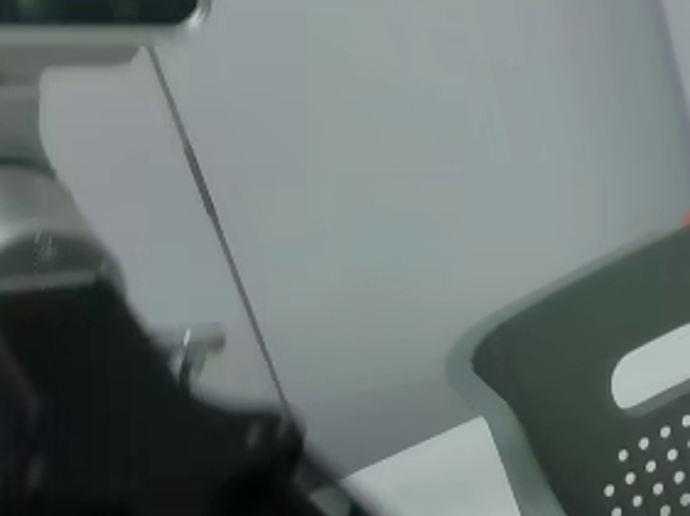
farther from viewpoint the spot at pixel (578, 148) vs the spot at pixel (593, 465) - The spot at pixel (578, 148)
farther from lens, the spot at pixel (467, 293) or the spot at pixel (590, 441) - The spot at pixel (467, 293)
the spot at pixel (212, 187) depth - 88.1 cm
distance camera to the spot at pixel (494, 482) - 82.0 cm
